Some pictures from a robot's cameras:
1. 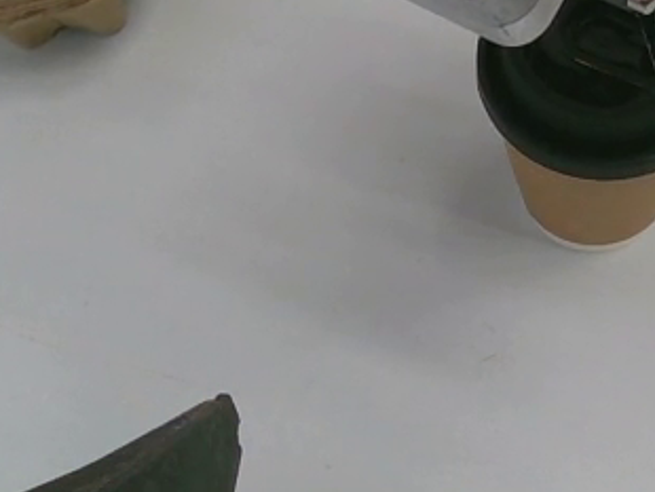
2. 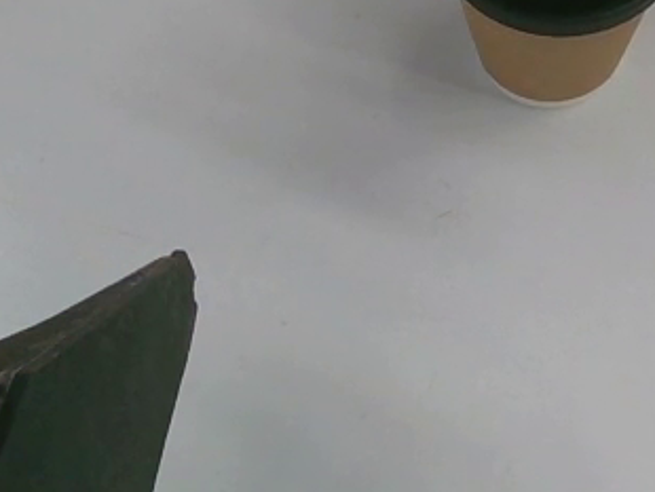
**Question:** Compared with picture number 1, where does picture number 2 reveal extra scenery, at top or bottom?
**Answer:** bottom

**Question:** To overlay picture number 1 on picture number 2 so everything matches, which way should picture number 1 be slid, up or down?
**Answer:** up

